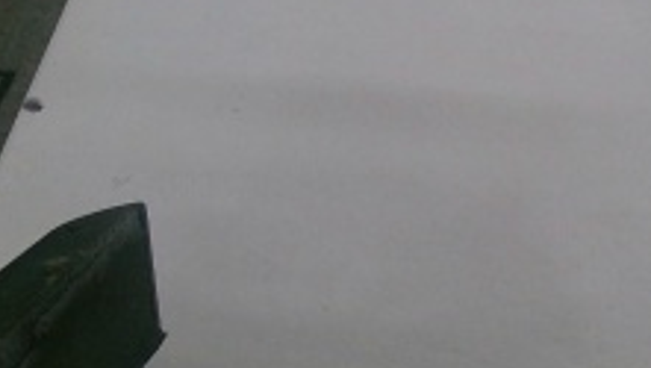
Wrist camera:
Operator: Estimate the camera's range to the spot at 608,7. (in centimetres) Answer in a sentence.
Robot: It's roughly 17.3 cm from the lens.
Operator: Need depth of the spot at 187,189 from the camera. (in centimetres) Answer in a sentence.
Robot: I'd estimate 13.8 cm.
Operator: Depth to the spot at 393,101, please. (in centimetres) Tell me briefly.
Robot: Estimated at 15.3 cm.
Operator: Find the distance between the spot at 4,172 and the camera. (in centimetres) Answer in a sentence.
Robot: That's 14.0 cm.
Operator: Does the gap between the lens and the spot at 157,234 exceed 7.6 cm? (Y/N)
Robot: Y.
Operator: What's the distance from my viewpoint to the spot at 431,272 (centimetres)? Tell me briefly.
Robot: Close to 12.7 cm.
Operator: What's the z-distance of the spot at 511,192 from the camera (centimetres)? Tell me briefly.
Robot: Around 13.8 cm.
